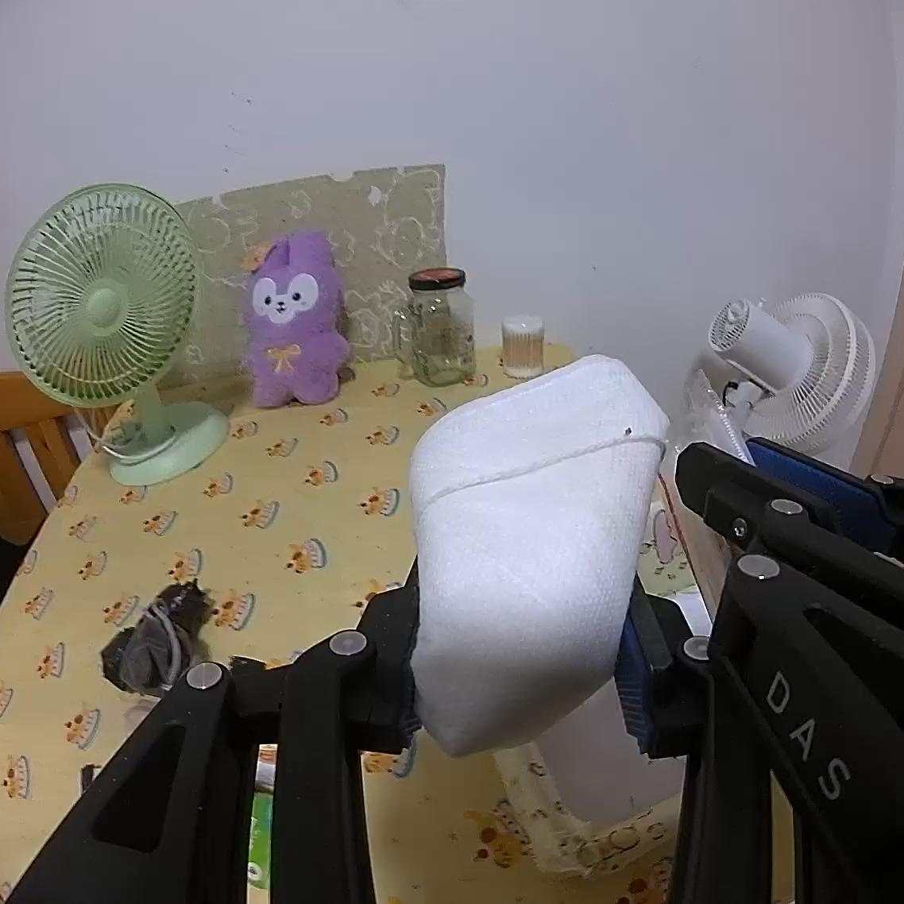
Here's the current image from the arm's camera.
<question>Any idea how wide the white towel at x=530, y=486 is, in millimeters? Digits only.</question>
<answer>44</answer>
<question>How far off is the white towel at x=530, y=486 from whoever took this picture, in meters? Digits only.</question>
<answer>0.096</answer>
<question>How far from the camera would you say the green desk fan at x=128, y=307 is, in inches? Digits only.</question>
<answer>12.9</answer>
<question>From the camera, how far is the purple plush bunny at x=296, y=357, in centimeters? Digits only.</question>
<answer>55.1</answer>
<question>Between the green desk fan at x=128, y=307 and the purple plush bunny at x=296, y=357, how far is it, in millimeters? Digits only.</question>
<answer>239</answer>
